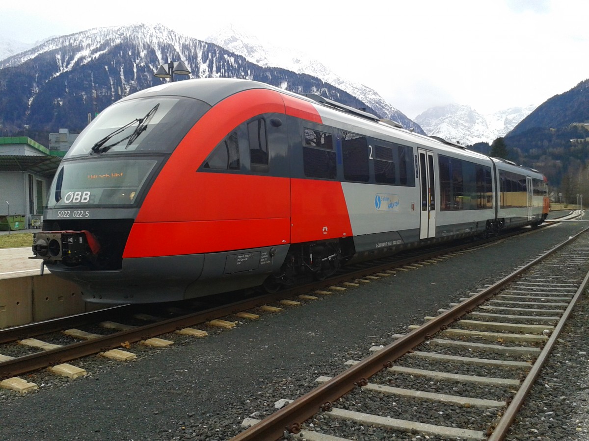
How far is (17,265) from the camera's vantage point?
1027 centimetres

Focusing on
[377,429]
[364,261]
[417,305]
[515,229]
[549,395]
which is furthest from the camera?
[515,229]

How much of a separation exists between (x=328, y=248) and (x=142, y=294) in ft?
12.2

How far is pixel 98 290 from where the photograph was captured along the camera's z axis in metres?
5.93

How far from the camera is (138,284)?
580cm

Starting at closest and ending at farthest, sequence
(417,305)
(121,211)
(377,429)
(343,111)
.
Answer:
(377,429) < (121,211) < (417,305) < (343,111)

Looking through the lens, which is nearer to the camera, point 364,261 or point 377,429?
point 377,429

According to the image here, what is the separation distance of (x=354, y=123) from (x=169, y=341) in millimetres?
5697

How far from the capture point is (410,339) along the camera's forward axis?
519cm

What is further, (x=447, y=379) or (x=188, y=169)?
(x=188, y=169)

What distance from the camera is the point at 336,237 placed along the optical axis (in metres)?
8.56

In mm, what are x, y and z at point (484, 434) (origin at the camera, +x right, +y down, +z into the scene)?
(1223, 1378, 3182)

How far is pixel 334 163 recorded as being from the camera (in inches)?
333

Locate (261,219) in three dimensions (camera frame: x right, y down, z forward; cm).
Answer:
(-45, -2, 675)

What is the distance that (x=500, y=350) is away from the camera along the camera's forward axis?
5.09 m

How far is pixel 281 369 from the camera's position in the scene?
15.0 ft

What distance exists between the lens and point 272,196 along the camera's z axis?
694 cm

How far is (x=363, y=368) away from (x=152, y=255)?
8.89ft

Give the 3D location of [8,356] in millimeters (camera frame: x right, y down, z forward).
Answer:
(-2874, 1367, 4965)

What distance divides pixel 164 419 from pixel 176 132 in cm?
353

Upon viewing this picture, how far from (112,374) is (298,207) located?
3834 millimetres

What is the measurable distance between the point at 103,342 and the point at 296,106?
4.46 metres

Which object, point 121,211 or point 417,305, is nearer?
point 121,211
